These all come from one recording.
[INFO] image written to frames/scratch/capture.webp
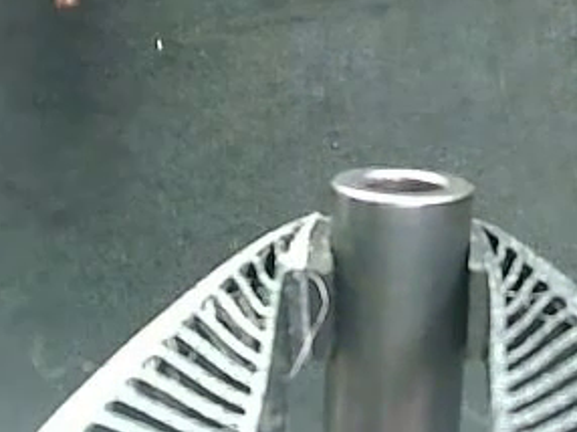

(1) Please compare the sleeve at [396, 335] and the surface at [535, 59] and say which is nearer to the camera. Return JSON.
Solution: {"estimate": "sleeve at [396, 335]"}
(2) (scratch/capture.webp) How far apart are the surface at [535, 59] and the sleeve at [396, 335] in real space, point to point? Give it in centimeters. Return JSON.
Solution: {"estimate_cm": 18.2}
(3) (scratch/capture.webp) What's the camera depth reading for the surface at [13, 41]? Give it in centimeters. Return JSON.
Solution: {"estimate_cm": 34.1}
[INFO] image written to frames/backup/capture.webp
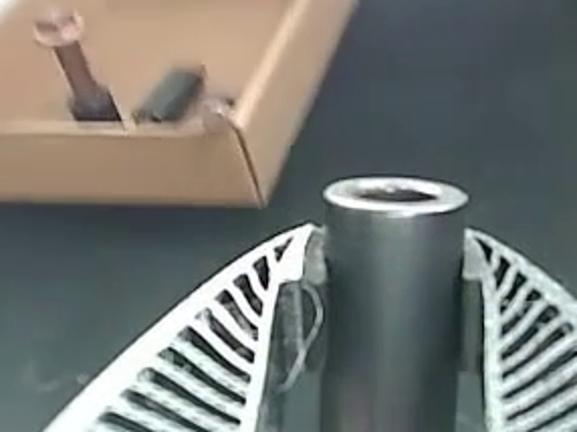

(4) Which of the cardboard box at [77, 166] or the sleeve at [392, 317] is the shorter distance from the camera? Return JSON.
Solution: {"estimate": "sleeve"}
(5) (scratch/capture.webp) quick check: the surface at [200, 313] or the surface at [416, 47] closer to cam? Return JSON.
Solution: {"estimate": "surface at [200, 313]"}
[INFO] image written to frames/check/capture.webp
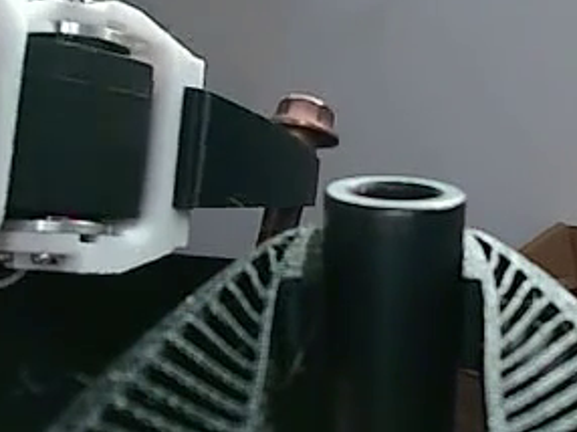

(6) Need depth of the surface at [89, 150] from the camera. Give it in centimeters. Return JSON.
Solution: {"estimate_cm": 21.0}
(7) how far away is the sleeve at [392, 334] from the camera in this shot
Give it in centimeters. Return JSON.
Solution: {"estimate_cm": 12.9}
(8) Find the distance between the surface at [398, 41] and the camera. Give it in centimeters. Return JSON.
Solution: {"estimate_cm": 63.0}
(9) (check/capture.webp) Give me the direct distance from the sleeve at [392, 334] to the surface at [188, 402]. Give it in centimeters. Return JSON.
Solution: {"estimate_cm": 3.6}
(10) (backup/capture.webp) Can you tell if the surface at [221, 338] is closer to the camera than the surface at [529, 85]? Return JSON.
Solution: {"estimate": true}
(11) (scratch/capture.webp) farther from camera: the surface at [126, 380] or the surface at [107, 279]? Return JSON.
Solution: {"estimate": "surface at [107, 279]"}
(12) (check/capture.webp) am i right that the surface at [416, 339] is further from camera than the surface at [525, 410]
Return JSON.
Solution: {"estimate": true}
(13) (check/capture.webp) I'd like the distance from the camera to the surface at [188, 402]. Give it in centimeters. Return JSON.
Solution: {"estimate_cm": 10.3}
